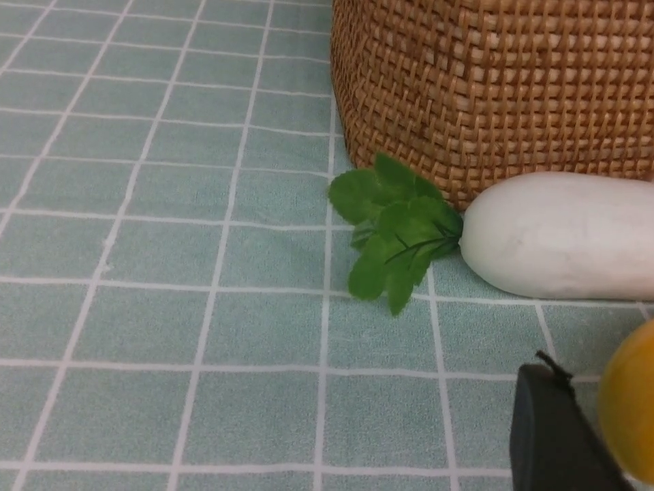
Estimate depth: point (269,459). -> ~21.0 cm
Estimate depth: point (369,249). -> ~24.7 cm
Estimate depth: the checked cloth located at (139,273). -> ~26.7 cm
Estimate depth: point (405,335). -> ~25.1 cm
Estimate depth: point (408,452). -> ~21.4 cm
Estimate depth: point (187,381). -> ~23.1 cm
